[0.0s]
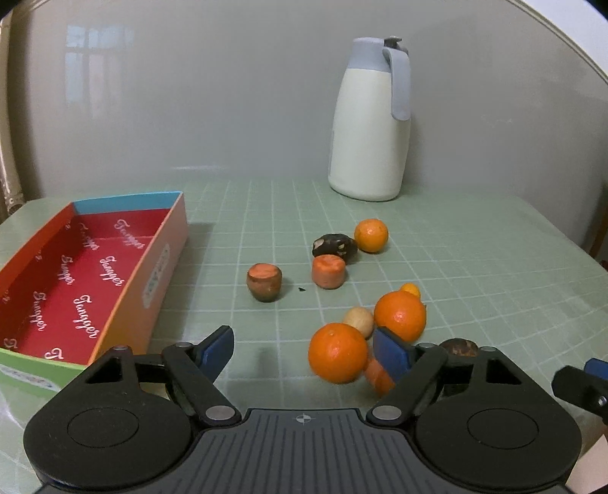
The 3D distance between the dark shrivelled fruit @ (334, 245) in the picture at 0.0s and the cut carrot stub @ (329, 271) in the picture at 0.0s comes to 31 millimetres.
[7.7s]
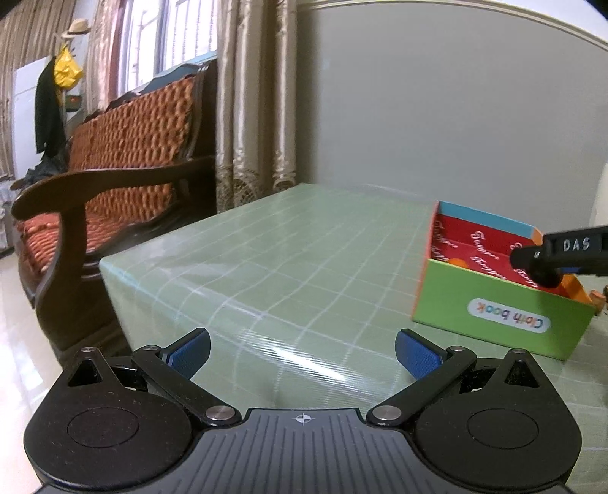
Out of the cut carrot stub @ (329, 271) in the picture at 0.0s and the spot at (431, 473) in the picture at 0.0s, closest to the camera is the spot at (431, 473) in the picture at 0.0s.
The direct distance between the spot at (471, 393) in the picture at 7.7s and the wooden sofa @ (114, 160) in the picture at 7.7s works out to 1313 millimetres.
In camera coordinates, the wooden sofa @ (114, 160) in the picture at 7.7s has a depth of 951 millimetres.
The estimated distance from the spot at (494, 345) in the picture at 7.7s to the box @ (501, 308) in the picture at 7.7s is 35 millimetres.
